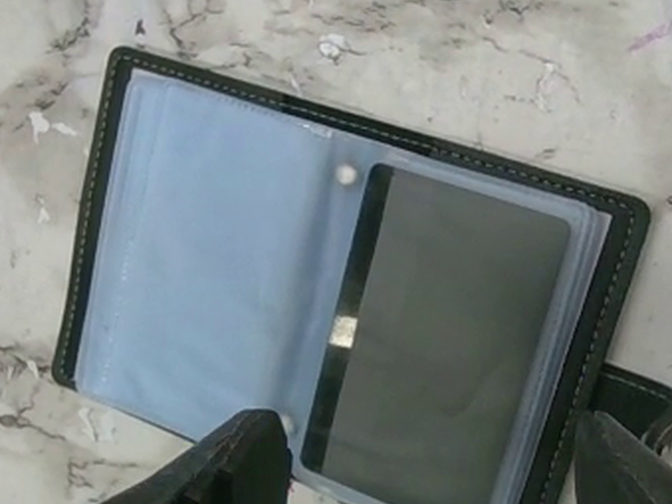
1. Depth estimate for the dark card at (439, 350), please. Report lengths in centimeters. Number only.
21.5
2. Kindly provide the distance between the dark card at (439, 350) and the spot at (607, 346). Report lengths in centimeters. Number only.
4.2
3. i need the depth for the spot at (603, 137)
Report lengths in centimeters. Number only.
20.5
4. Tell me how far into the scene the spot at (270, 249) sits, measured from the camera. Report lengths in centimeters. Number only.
23.6
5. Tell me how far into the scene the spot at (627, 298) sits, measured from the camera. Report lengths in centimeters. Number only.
20.4
